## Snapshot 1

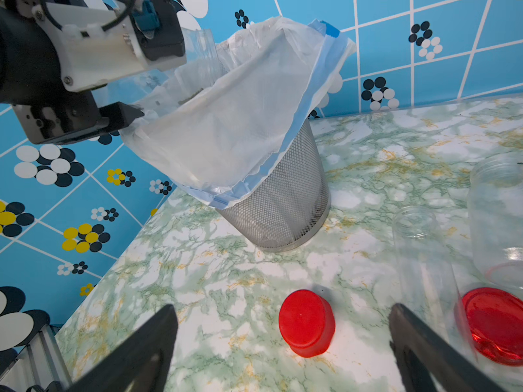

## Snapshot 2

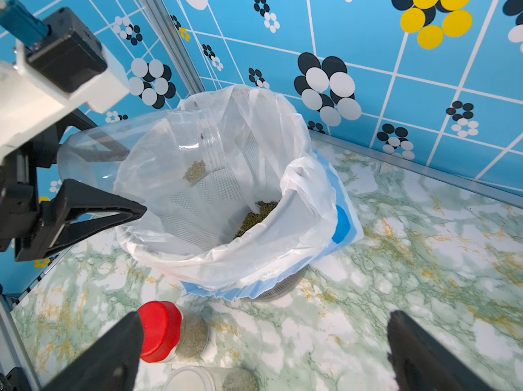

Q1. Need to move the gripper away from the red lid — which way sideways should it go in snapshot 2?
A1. right

